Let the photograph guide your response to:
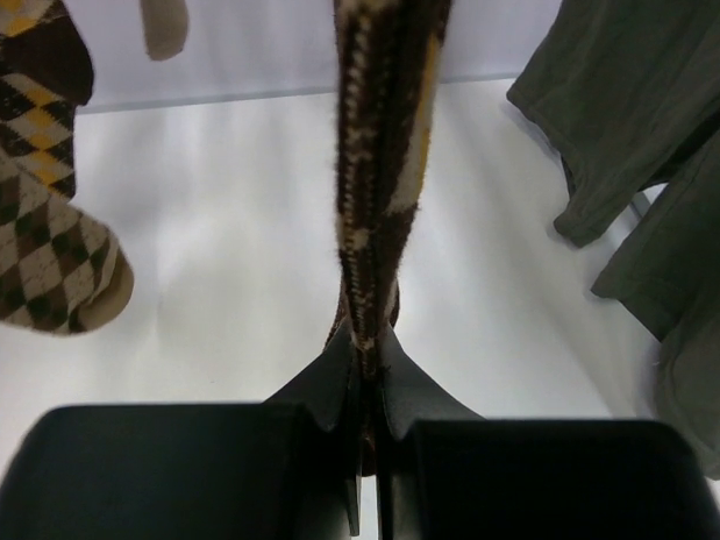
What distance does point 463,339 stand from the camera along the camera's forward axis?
0.372 metres

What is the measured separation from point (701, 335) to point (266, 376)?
0.306 m

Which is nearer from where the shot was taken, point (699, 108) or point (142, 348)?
point (699, 108)

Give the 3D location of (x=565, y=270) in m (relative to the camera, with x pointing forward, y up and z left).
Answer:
(0.414, -0.001, -0.189)

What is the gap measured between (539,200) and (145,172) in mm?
400

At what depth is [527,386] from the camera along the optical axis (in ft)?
1.152

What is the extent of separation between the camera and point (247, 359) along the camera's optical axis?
1.161 ft

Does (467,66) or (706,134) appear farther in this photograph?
(467,66)

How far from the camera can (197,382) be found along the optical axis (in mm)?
342

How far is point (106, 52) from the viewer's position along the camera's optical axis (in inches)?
18.84

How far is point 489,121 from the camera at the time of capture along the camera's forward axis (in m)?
0.526

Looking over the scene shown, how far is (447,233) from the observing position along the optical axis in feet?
1.416

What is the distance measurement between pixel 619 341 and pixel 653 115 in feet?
0.599

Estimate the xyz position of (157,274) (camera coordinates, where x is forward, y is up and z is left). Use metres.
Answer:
(0.392, -0.004, 0.175)

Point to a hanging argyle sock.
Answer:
(382, 163)

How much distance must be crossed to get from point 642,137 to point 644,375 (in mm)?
188

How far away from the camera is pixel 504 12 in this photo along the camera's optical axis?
520mm

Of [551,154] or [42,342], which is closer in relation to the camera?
[42,342]
